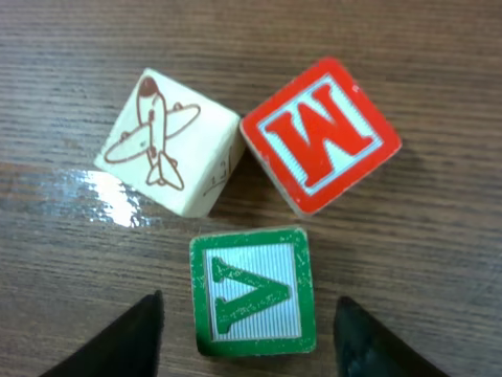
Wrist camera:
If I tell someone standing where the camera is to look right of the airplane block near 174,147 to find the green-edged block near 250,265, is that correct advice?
Yes.

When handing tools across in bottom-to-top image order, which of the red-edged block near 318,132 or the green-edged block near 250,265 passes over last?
The red-edged block.

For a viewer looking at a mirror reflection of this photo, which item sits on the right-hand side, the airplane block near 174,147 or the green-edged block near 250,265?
The airplane block.

